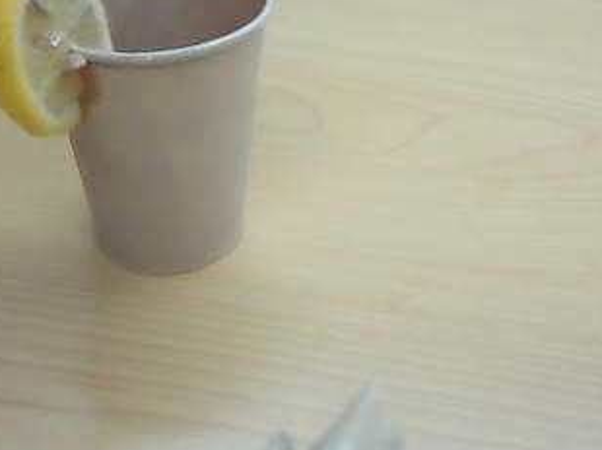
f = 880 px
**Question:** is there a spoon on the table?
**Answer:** No, no spoon in view.

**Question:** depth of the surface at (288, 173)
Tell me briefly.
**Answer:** 368 mm from the camera.

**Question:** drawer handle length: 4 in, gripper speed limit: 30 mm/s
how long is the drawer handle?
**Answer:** 4 in

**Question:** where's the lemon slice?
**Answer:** On the rim of the cup

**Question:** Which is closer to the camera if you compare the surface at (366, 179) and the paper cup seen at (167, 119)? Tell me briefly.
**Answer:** The nearer one is the paper cup seen at (167, 119).

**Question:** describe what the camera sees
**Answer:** A plain grayish cup with a lemon slice on its rim stands on a light wood-grain surface, with a blurry gray object at the bottom edge.

